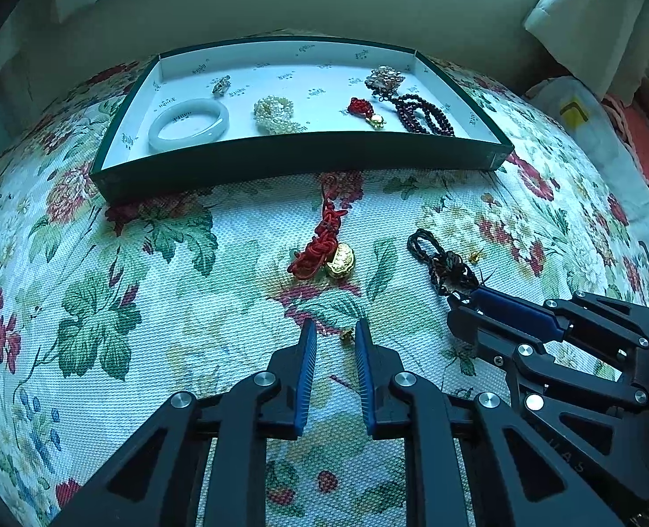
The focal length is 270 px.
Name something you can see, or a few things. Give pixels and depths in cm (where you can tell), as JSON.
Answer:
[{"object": "floral cloth", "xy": [115, 307], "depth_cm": 11.8}, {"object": "dark green tray", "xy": [292, 156], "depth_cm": 15.8}, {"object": "dark corded pendant", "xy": [447, 262], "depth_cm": 14.9}, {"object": "gold charm", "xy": [341, 261], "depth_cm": 14.3}, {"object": "pale jade bangle", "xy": [188, 124]}, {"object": "red knot charm", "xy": [365, 110], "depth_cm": 21.0}]

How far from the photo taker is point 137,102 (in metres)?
0.174

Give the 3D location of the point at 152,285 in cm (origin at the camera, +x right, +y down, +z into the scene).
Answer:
(-9.4, 1.2, 12.8)

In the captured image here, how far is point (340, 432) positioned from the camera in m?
0.109

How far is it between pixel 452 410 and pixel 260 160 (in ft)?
0.513

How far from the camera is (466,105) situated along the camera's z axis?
0.748ft

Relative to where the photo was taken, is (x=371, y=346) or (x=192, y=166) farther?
(x=192, y=166)

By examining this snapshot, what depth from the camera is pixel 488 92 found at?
375 millimetres

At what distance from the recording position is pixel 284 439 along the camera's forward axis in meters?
0.066

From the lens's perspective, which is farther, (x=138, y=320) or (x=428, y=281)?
(x=428, y=281)

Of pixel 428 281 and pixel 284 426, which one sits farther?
pixel 428 281

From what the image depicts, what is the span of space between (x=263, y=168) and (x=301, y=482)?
17.4 cm

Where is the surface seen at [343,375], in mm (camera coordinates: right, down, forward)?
(9, 53, 123)

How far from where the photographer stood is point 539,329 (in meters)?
0.104

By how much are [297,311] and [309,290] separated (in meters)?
0.013

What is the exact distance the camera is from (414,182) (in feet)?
0.620

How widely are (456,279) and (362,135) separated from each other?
103 mm

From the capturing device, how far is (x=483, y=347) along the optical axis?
10.5 cm
